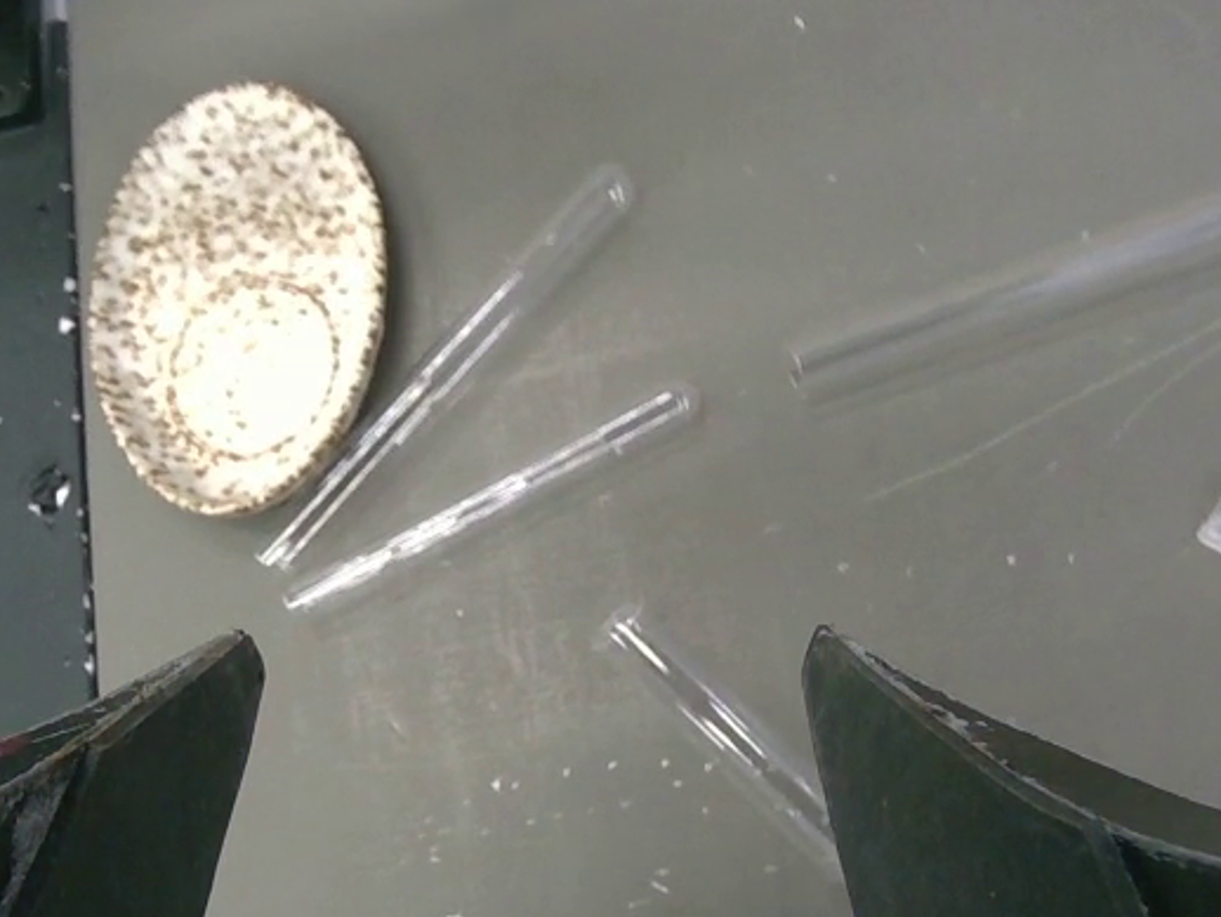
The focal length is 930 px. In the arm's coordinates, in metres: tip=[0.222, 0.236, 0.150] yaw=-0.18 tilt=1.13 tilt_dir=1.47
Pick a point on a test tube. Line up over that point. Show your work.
Test tube: pixel (592, 210)
Going straight down, the gripper lands at: (607, 713)
Offset right in the image ≈ -0.003 m
Offset up in the image ≈ 0.172 m
Image right, in the arm's axes = (cos(yaw), sin(yaw)) = (cos(-0.18), sin(-0.18)) = (0.984, -0.179)
Image up, in the arm's axes = (-sin(yaw), cos(yaw)) = (0.179, 0.984)
Move = offset right * image right + offset up * image up = -0.003 * (0.984, -0.179) + 0.172 * (0.179, 0.984) = (0.028, 0.170) m
Target = tip + move = (0.222, 0.236) + (0.028, 0.170) = (0.250, 0.406) m
Distance to move = sqrt(0.028^2 + 0.170^2) = 0.172 m
Lined up before moving (within 0.02 m)? 0.172 >= 0.02, so no
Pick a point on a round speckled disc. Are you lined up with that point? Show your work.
Round speckled disc: pixel (236, 298)
Going straight down, the gripper lands at: (607, 713)
Offset right in the image ≈ -0.133 m
Offset up in the image ≈ 0.149 m
Image right, in the arm's axes = (cos(yaw), sin(yaw)) = (cos(-0.18), sin(-0.18)) = (0.984, -0.179)
Image up, in the arm's axes = (-sin(yaw), cos(yaw)) = (0.179, 0.984)
Move = offset right * image right + offset up * image up = -0.133 * (0.984, -0.179) + 0.149 * (0.179, 0.984) = (-0.104, 0.170) m
Target = tip + move = (0.222, 0.236) + (-0.104, 0.170) = (0.118, 0.406) m
Distance to move = sqrt((-0.104)^2 + 0.170^2) = 0.199 m
Lined up (within 0.02 m)? 0.199 >= 0.02, so no
